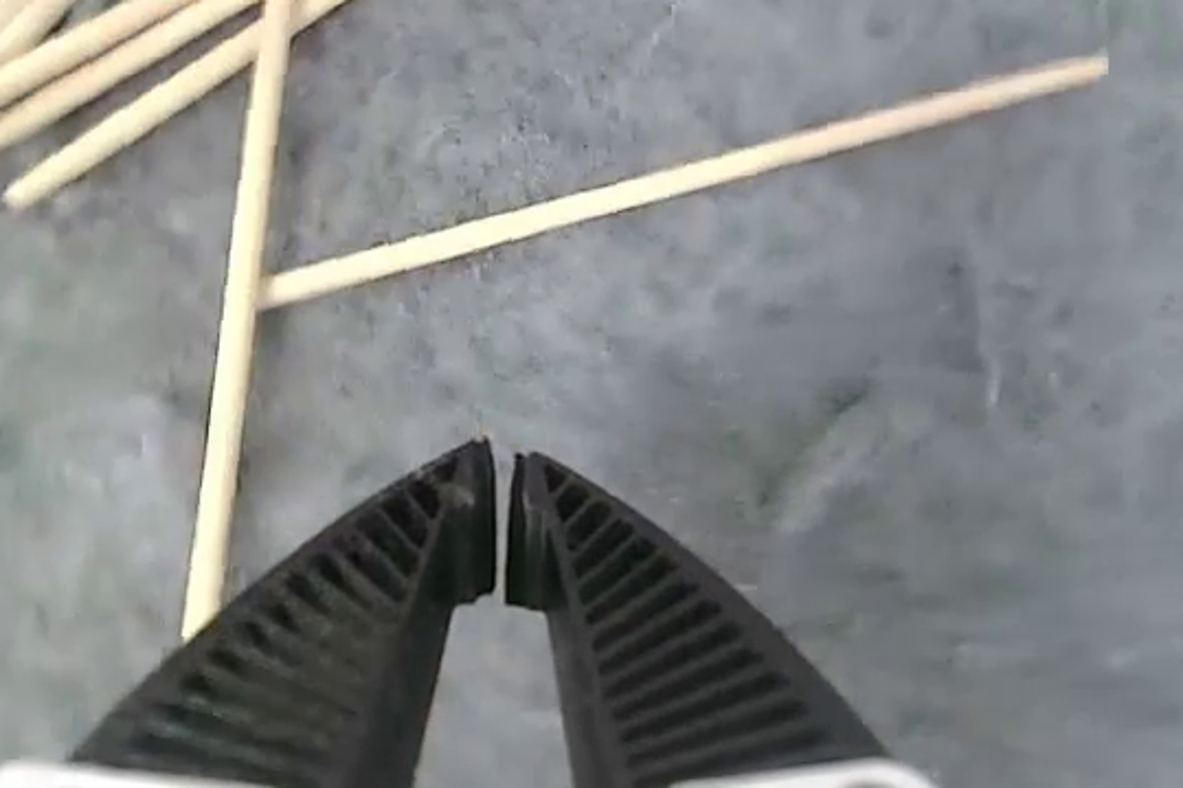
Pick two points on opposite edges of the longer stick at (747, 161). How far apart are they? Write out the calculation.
Real size ≈ 19.5 cm
Edges: (264, 294), (1106, 63)
Apparent size = √((1106 − 264)² + (294 − 63)²) = 873 px
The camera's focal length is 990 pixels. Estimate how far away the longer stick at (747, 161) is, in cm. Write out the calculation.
Depth = focal length × real size / apparent size = 990 × 19.5 / 873 = 22.1 cm
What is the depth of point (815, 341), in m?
0.204
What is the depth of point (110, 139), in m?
0.195
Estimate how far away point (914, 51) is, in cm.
22.4
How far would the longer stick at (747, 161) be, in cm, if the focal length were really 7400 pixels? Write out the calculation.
Depth = focal length × real size / apparent size = 7400 × 19.5 / 873 = 165.3 cm
